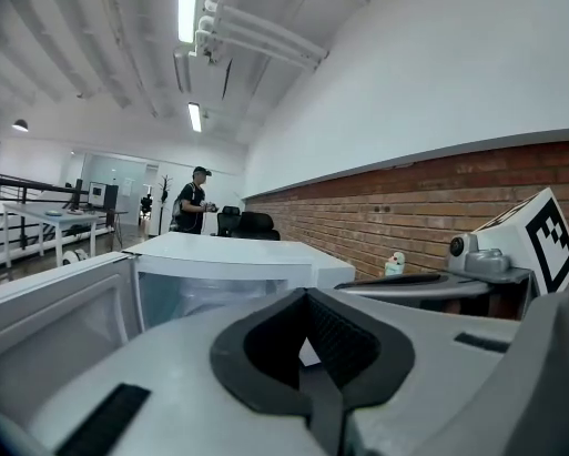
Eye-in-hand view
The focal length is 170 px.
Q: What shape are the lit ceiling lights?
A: Long and rectangular
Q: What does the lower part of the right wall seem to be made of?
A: It seems to be made of brick.
Q: What's the distance from my viewpoint to the open microwave at pixel (223, 262) (inches)? Answer in a sentence.
A: Relative to the camera, the open microwave at pixel (223, 262) sits at a depth of 11.5 inches.
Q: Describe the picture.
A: A gripper is in front of a white appliance with its door open, in a large room where a person in a cap stands in the background.
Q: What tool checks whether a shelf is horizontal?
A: A spirit level
